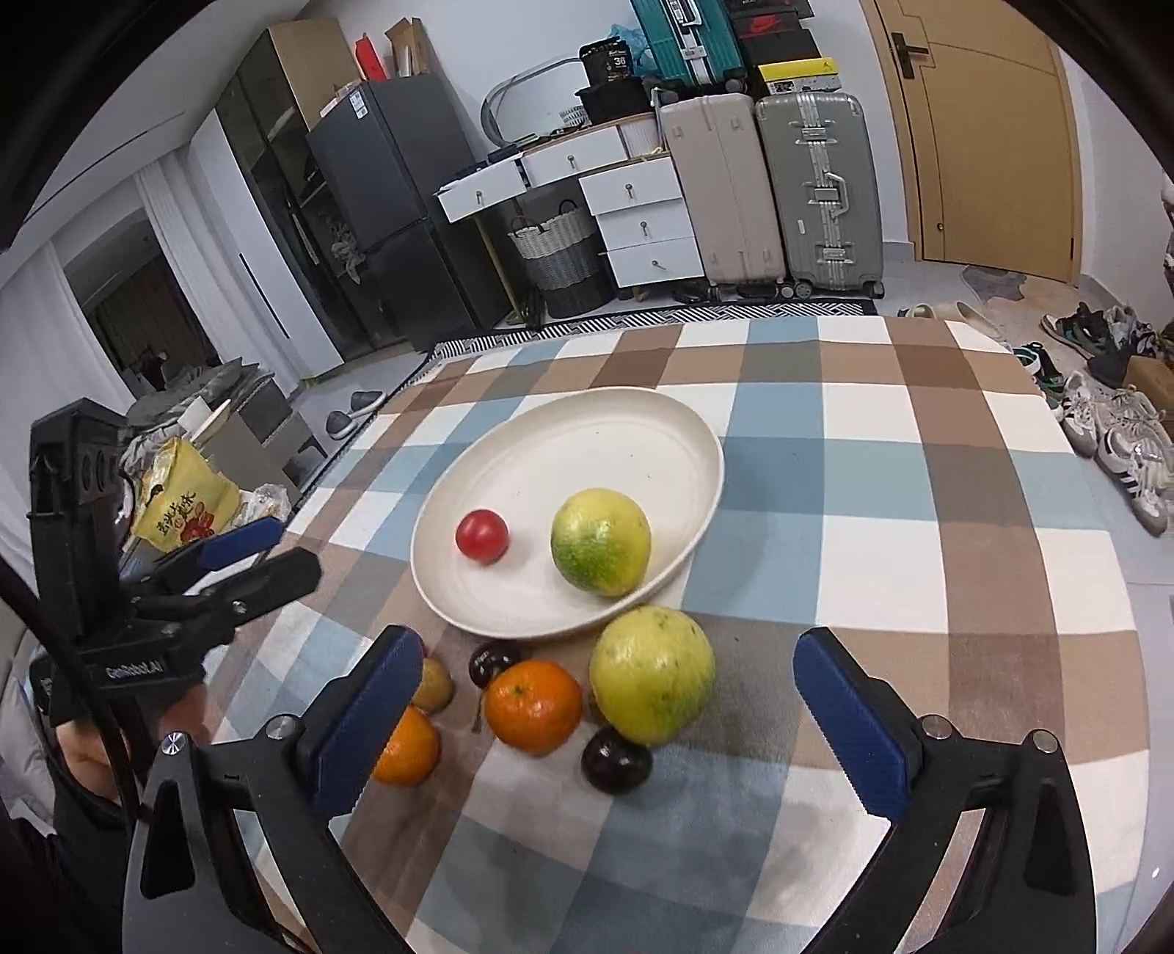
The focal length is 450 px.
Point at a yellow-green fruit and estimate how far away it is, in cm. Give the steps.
Pixel: (601, 538)
Endpoints: (588, 591), (613, 490)
Apparent size = √((613 - 588)² + (591 - 490)²) = 104 px
Real size ≈ 5.4 cm
Distance = focal length · real size / apparent size = 450 · 5.4 / 104 = 23.4 cm
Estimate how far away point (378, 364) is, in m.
2.719
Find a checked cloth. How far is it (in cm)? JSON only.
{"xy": [907, 501], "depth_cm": 23.2}
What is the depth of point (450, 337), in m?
2.310
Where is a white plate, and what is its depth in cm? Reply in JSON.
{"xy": [637, 442], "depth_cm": 34.4}
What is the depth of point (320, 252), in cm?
222.6
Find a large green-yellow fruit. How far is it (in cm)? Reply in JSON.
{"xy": [654, 671], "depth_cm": 16.5}
